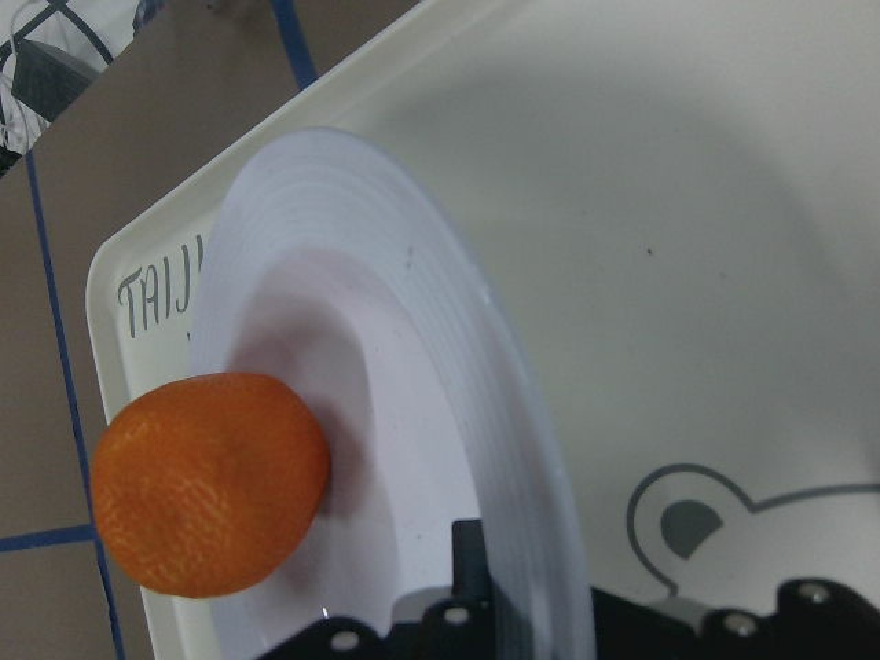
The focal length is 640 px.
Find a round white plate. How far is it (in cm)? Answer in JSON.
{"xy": [340, 288], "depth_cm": 17.3}
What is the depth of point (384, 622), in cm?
19.2
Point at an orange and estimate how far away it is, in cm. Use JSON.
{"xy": [212, 466], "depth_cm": 17.5}
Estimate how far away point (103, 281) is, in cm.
33.9
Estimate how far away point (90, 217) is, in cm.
35.7
